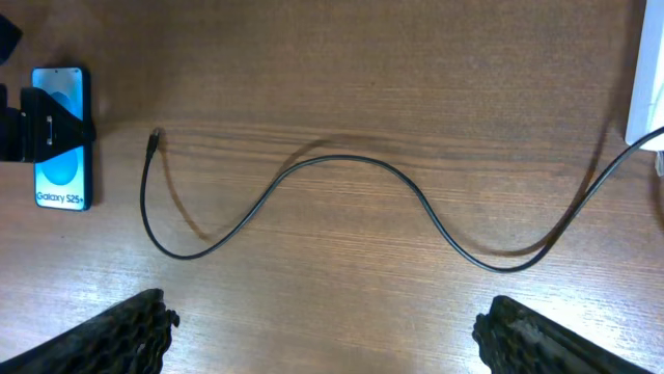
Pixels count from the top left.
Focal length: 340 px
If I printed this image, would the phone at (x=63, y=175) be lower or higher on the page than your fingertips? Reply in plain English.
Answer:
In the image, the phone at (x=63, y=175) appears higher than the fingertips.
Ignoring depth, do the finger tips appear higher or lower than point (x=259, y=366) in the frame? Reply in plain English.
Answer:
The finger tips are higher in the frame.
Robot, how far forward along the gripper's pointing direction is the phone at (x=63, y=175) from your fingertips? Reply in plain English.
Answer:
Around 275 millimetres to go.
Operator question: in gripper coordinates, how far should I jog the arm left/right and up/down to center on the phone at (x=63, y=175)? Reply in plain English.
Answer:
It's 303 millimetres left and 74 millimetres down.
